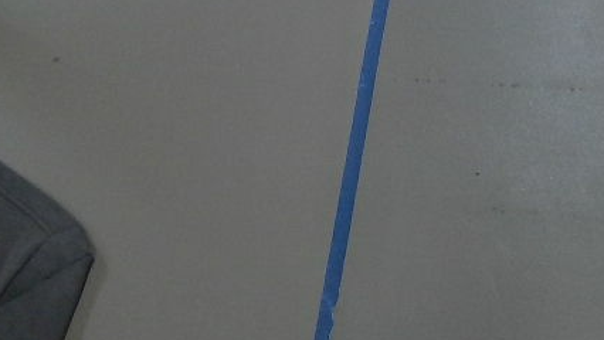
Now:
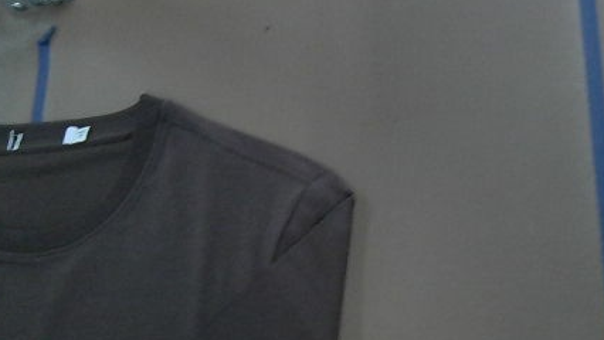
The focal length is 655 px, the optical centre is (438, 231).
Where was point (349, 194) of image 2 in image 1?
[87, 255]
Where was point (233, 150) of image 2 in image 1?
out of view
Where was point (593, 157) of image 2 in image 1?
[326, 265]
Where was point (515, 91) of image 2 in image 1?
[272, 181]
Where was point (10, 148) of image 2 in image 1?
out of view
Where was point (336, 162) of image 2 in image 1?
[85, 214]
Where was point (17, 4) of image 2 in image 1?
out of view
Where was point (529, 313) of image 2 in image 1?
out of view
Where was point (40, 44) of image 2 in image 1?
out of view
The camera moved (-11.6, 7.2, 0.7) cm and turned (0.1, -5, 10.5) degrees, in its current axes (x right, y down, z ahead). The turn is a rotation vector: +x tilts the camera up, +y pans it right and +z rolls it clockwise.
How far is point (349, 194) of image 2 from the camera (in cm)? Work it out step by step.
In image 1: (87, 255)
Lens distortion: small
With the camera's turn undone = (87, 255) rotated by (-0.1, 5, -10.5) degrees = (167, 311)
Disparity in x = 167 - 349 = -182 px
Pixels from centre = 167 - 438 = -271 px
Depth = (focal length × move right - pixels from centre × move ahead) / disparity = (655 × (-11.6) - (-271) × 0.7) / (-182) = (-7598 - (-189.7)) / (-182) = -7408.3 / (-182) = 40.7 cm
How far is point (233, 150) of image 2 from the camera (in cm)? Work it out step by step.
In image 1: out of view, so can't triangulate
Depth ≈ 43.6 cm
